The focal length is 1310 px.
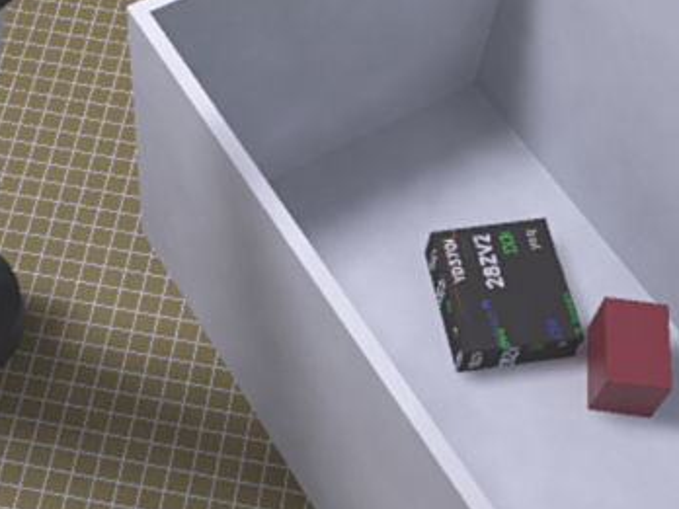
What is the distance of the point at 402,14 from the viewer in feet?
2.54

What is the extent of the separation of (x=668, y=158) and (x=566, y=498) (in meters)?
0.20

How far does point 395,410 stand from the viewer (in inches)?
21.76

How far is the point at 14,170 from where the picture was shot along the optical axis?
0.84 meters

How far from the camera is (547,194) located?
0.86 m

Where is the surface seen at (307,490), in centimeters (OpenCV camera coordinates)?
(-1.8, 13.3, 74.5)

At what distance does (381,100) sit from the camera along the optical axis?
84.7 centimetres

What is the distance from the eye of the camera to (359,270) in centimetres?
82.3

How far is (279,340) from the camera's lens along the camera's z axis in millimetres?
658

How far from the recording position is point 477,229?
0.81 metres

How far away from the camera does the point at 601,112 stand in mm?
786

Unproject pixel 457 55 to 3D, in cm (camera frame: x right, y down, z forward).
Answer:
(7.7, -13.0, 85.7)

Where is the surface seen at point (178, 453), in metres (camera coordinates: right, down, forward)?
(-0.093, 0.114, 0.756)
